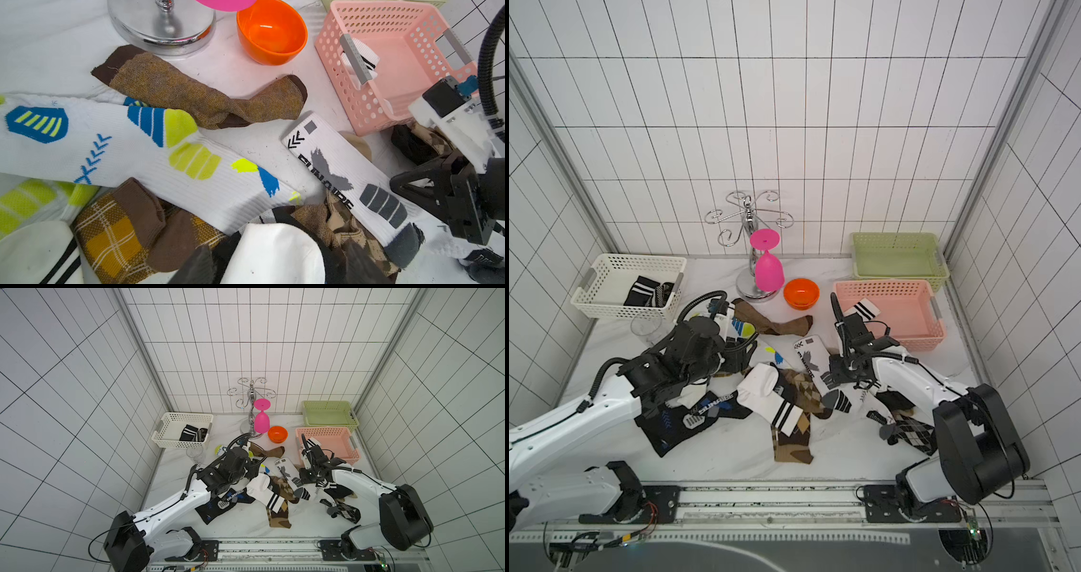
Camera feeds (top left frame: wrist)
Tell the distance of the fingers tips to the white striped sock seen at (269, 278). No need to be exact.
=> 13 cm
